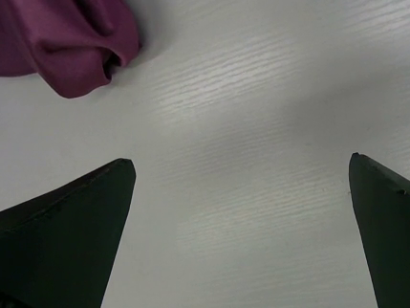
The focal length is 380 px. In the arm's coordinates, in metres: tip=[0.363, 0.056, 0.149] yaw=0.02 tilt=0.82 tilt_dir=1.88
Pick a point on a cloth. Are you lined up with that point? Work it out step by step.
Cloth: at (23, 8)
Going straight down, the gripper lands at: (297, 126)
Gap right in the picture: about -0.148 m
Gap up in the picture: about 0.077 m
Picture right, in the arm's axes = (cos(yaw), sin(yaw)) = (cos(0.02), sin(0.02)) = (1.000, 0.020)
Picture up, in the arm's axes = (-sin(yaw), cos(yaw)) = (-0.020, 1.000)
Move = gap right * picture right + gap up * picture up = -0.148 * (1.000, 0.020) + 0.077 * (-0.020, 1.000) = (-0.150, 0.074) m
Goal = tip + move = (0.363, 0.056) + (-0.150, 0.074) = (0.213, 0.130) m
Length of the move = sqrt((-0.150)^2 + 0.074^2) = 0.167 m
Lined up (within 0.02 m)? 0.167 >= 0.02, so no
